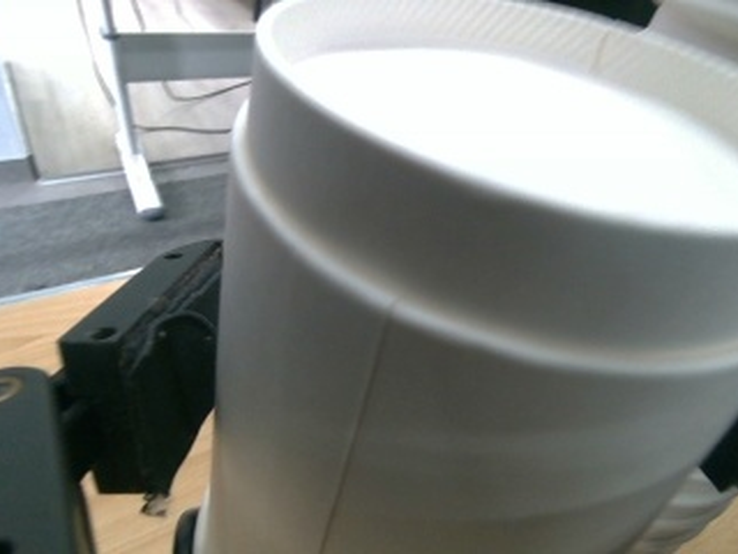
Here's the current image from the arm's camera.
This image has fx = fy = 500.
[request] Depth estimate for pixel (x=74, y=160), please. (Unit: centimetres) Roughly is fine. Use a full sentence.
[reply] Looking through the camera, pixel (x=74, y=160) is about 167 cm away.
[request] How far away from the viewer does the top cup at (x=506, y=303) sit? (Unit: centimetres) Roughly is fine. Use a full sentence.
[reply] The range from the camera to the top cup at (x=506, y=303) is 5 cm.
[request] Order pixel (x=109, y=40) and pixel (x=181, y=504) by distance to the camera: which is closest? Use a full sentence.
[reply] The nearer to the camera, of pixel (x=109, y=40) and pixel (x=181, y=504), is pixel (x=181, y=504).
